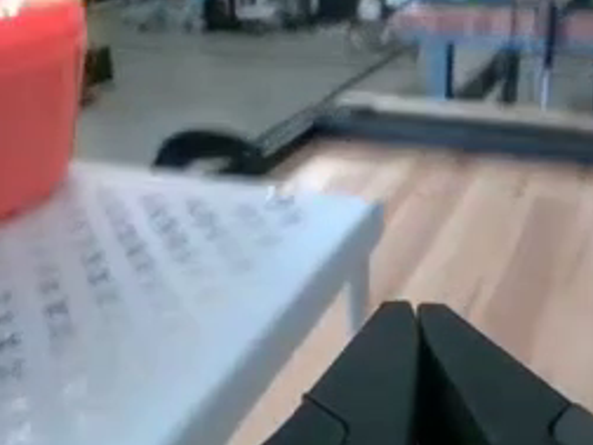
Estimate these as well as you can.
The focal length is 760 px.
**Tell me the distance between the camera and point (x=500, y=111). In cm, please. Tell me briefly.**
Maybe 78.3 centimetres.

**Camera-to-point (x=441, y=78) range? In cm, please. Tell me briefly.**
Roughly 182.4 centimetres from the viewpoint.

**If I drew a straight line from point (x=71, y=349) to point (x=485, y=406), how long would it be? In cm, please. Tell me briefly.**
Straight line: 11.7 centimetres.

**How far do you reckon point (x=500, y=111) is from point (x=321, y=241)? In cm, please. Tell me briefly.**
Just about 61.4 centimetres.

**distance from camera to point (x=107, y=220)? In cm, please. Tell me briefly.**
It's roughly 23.1 centimetres from the lens.

**From point (x=412, y=133), how far is point (x=107, y=220)? In cm, please. Tell me briefly.**
Straight line: 58.9 centimetres.

**If I'm looking through this camera, how far away is point (x=71, y=349)? In cm, please. Tell me briefly.**
Roughly 16.9 centimetres.

